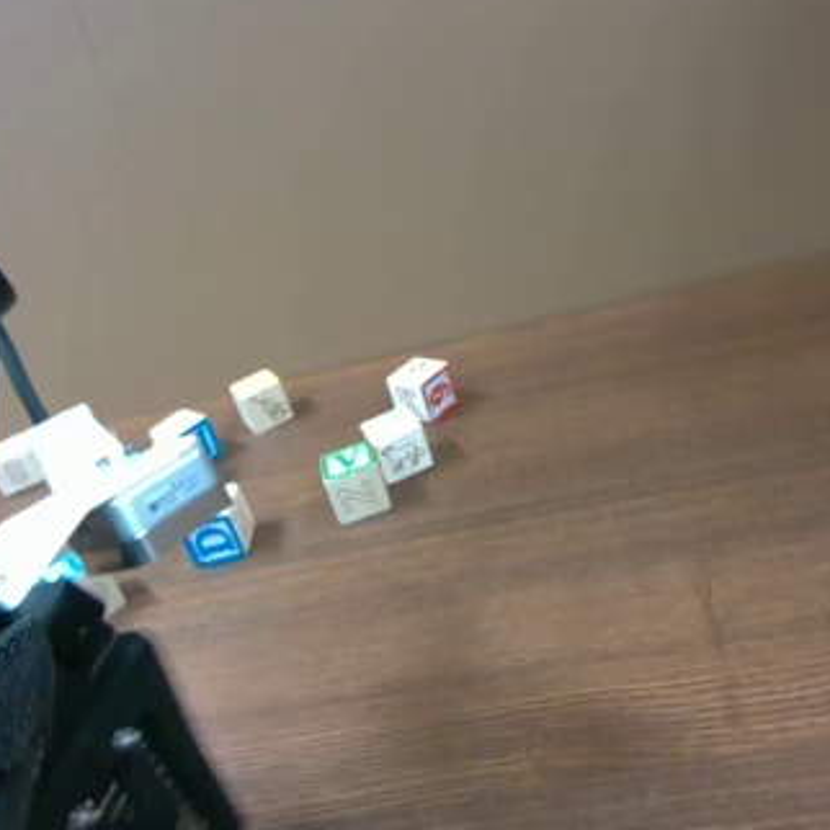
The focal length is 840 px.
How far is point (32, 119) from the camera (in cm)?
56.7
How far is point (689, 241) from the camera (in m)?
0.608
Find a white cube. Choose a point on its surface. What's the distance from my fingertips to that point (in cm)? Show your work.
Where the fingertips would meet: at (453, 671), depth ≈ 9.5 cm
White cube: at (393, 431), depth ≈ 47.7 cm
Forward = object depth − fingertip depth = 47.7 − 9.5 = 38.2 cm
Right of the fingertips ≈ -3.5 cm
Down from the fingertips ≈ 0.4 cm
Distance = √(forward² + right² + down²) = √(38.2² + (-3.5)² + 0.4²) = 38.4 cm
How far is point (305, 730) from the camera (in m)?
0.333
